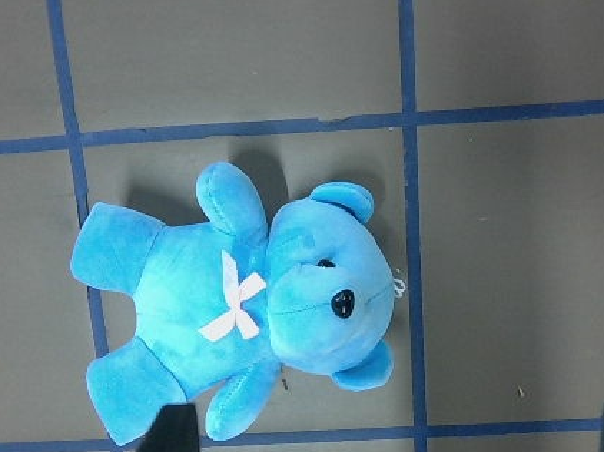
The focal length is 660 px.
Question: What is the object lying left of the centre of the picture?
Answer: A blue teddy bear

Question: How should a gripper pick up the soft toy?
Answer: Grasp it gently around the middle of its body, and avoid pulling on the bow.

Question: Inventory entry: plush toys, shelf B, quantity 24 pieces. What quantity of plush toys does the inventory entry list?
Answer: The entry lists 24 pieces.

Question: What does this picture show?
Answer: A blue plush bear with a white bow lies on a grey surface marked with a grid of blue lines.

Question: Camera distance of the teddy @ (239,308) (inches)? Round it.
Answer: 16 inches

